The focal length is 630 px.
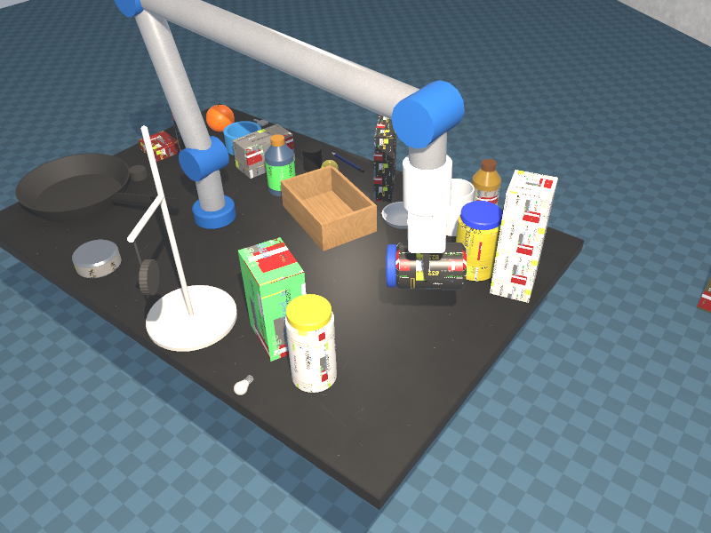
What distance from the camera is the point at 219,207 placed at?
4.321 feet

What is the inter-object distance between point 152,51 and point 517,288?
785mm

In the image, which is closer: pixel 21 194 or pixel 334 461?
pixel 334 461

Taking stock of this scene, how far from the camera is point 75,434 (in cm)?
188.0

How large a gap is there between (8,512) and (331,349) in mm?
1283

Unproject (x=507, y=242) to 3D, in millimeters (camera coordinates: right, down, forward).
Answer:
(260, -42, 1077)

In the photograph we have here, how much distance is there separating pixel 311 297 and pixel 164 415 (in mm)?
1192

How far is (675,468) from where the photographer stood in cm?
176.6

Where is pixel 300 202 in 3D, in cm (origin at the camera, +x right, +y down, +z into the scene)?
(-11.1, -12.9, 128.4)

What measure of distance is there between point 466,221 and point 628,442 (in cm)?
110.4

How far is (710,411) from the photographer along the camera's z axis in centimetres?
191.1

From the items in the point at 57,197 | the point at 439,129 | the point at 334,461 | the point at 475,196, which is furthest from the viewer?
the point at 57,197

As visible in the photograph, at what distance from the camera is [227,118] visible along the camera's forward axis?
1.617m

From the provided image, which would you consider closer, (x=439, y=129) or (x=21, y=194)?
(x=439, y=129)

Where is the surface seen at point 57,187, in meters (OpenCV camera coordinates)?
(-0.686, -0.181, 1.451)

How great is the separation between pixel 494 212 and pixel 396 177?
395 millimetres

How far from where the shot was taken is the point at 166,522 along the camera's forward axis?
5.463ft

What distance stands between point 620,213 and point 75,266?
2.255 m

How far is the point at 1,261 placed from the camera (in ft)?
8.242

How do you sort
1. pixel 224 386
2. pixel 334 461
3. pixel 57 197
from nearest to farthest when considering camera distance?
pixel 334 461 < pixel 224 386 < pixel 57 197

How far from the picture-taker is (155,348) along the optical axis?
1.081 m

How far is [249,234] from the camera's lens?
131.0 cm

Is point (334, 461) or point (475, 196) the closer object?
point (334, 461)
